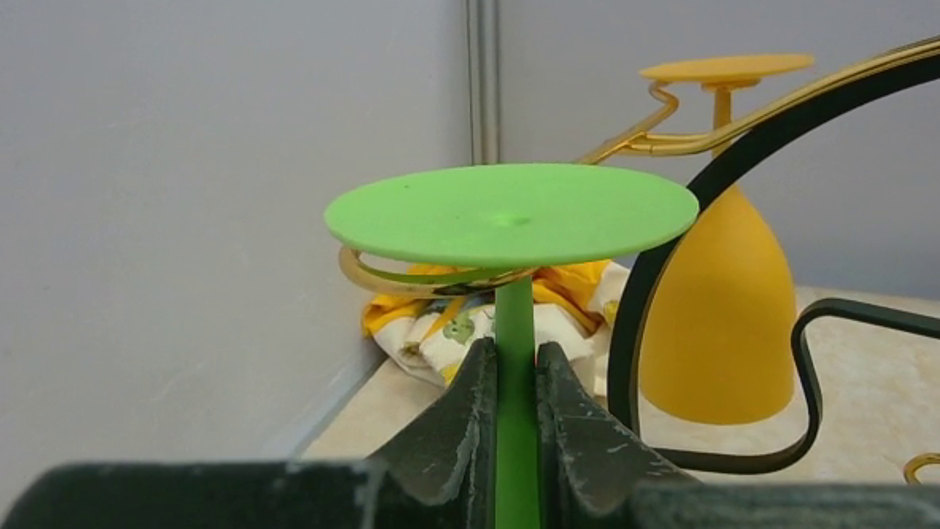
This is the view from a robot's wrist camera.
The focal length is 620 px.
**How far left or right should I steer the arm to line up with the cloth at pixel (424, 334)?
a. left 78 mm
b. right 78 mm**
a

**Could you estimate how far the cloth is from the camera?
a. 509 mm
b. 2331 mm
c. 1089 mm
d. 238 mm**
a

